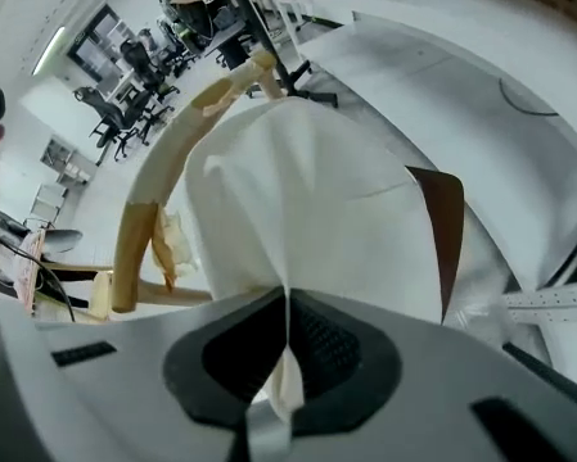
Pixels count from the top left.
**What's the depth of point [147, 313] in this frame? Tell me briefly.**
The distance between the lens and point [147, 313] is 110.4 cm.

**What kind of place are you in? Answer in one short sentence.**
I'm in a bright indoor room that looks like an office or workspace.

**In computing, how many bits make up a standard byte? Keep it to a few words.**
Eight bits

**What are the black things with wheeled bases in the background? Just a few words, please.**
Black office chairs

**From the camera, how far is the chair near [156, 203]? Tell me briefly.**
The chair near [156, 203] is at a depth of 22.4 cm.

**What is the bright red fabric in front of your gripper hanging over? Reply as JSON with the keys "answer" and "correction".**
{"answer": null, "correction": "The fabric in front of the gripper is white or cream, not bright red."}

